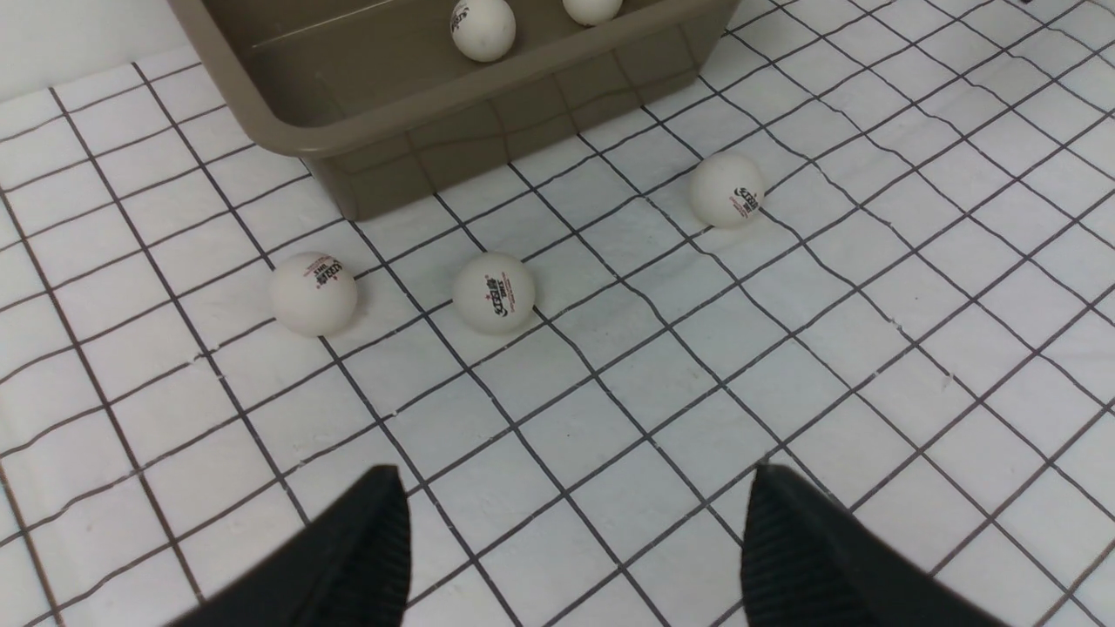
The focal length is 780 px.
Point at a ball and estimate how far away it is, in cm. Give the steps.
Position in the image: (311, 279)
Edge pixels: (272, 302), (356, 285)
Apparent size = sqrt((356 - 272)^2 + (302 - 285)^2) = 86 px
Real size ≈ 3.8 cm
Depth = focal length * real size / apparent size = 780 * 3.8 / 86 = 34.5 cm
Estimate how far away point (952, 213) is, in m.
0.455
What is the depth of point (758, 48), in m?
0.532
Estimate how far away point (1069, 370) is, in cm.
40.0
